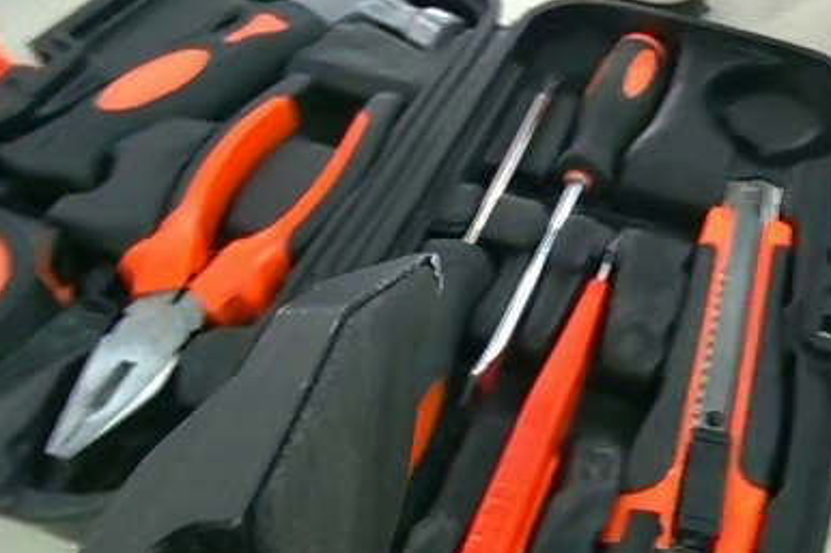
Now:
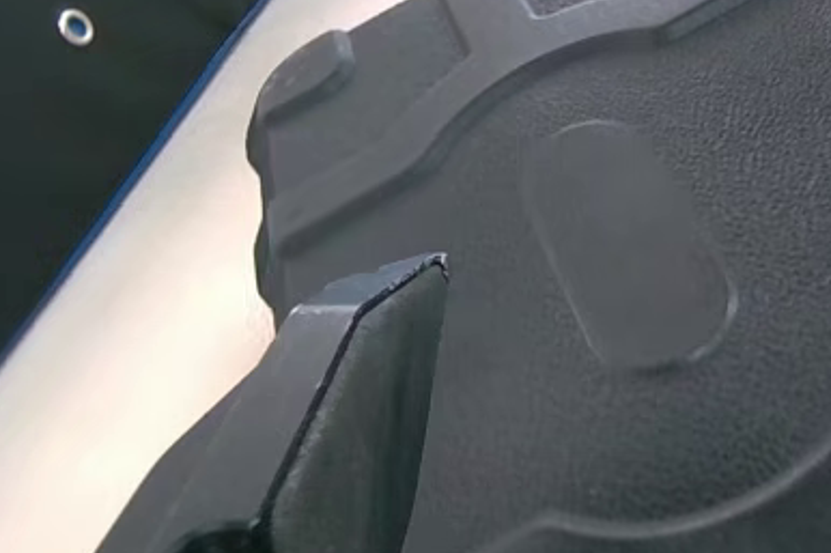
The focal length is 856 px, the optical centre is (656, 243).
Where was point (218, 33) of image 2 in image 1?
out of view
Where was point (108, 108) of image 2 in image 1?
out of view
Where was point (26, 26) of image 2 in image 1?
out of view
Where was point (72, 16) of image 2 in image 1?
out of view
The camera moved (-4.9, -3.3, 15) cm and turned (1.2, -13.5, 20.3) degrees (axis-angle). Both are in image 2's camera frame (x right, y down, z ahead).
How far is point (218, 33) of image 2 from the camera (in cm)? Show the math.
In image 1: out of view, so can't triangulate
Depth by eye ~ 38.2 cm
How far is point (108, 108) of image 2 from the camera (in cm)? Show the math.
In image 1: out of view, so can't triangulate
Depth by eye ~ 32.8 cm
